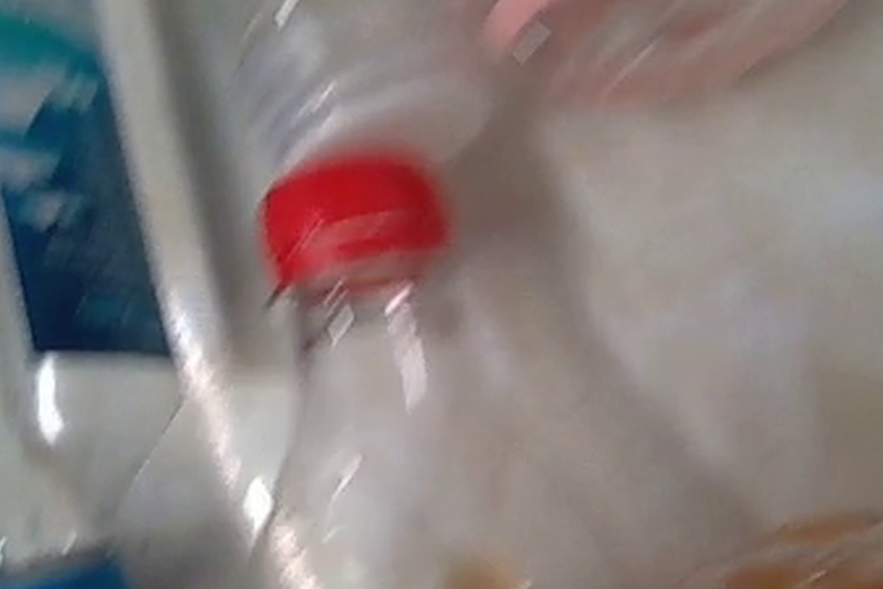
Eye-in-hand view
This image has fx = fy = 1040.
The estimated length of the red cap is 1 inch.
